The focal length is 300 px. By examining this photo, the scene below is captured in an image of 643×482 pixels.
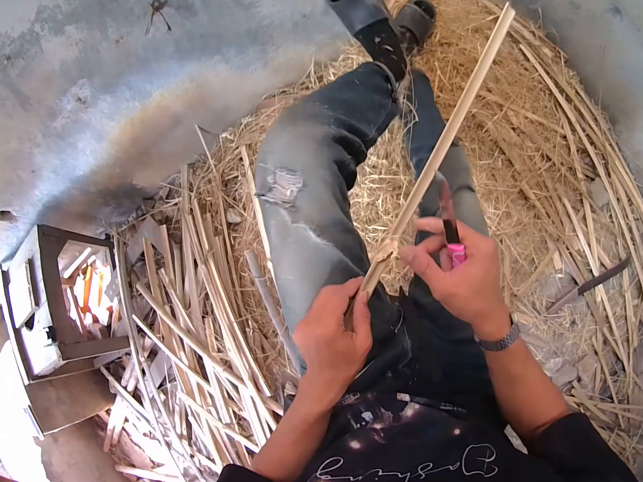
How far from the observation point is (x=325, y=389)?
12.69 inches

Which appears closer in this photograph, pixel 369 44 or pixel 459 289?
pixel 459 289

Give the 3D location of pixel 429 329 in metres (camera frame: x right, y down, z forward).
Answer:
(0.176, 0.150, 0.461)

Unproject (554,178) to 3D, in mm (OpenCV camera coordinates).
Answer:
(683, -178, 678)

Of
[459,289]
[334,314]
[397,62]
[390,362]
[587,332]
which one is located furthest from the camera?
[587,332]

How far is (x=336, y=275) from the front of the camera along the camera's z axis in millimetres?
375

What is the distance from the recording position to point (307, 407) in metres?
0.332

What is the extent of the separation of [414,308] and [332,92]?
378mm

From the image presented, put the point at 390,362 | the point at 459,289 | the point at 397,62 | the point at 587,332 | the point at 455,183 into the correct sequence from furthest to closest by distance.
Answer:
the point at 587,332 > the point at 397,62 > the point at 455,183 > the point at 390,362 > the point at 459,289

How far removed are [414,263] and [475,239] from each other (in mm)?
69

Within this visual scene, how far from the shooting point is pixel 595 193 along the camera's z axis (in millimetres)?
633

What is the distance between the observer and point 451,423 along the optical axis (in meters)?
0.323

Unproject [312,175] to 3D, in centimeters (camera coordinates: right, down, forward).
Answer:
(-1.1, -7.1, 32.1)

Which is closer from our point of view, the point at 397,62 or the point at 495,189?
the point at 397,62

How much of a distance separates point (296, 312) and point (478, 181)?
652 mm

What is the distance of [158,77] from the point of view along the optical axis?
1.858ft

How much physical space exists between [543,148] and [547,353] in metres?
0.628

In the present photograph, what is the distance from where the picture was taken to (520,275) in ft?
2.291

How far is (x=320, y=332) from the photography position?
0.315 meters

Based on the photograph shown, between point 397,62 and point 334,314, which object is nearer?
point 334,314

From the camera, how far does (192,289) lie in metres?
0.879

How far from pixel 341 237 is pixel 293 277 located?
2.95 inches

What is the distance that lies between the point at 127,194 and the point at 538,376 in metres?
1.190
